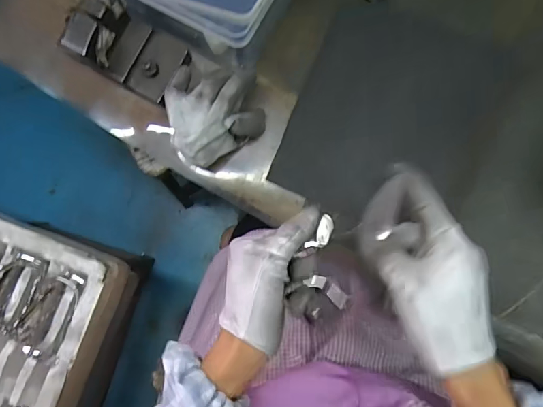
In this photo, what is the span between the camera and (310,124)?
42.7 cm

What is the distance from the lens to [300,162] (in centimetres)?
43.1

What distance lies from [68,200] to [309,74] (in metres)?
1.127

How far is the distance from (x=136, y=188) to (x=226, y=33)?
3.233ft

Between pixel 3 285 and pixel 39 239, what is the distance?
3.63 inches

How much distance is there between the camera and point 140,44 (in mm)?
428

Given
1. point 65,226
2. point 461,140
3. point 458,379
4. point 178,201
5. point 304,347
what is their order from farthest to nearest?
point 65,226, point 178,201, point 304,347, point 461,140, point 458,379

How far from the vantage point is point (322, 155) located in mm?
426

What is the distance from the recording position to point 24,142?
49.55 inches

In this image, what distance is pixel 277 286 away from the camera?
31.9cm

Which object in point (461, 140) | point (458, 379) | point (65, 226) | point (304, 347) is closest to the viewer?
point (458, 379)

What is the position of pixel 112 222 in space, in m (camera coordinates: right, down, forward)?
(-0.509, 0.062, 1.340)

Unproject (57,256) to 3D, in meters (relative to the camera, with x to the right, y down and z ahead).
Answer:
(-0.281, 0.070, 0.546)

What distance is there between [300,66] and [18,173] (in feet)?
3.894

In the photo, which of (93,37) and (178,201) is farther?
(178,201)

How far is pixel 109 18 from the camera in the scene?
39.6cm

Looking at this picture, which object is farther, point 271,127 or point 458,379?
point 271,127

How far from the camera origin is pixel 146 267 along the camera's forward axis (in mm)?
1137

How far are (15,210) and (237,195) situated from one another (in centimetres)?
118.7

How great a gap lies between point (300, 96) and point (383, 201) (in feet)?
0.489

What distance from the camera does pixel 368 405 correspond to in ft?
1.246

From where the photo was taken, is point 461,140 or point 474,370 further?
point 461,140

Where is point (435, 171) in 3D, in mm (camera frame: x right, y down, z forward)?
(155, -31, 422)
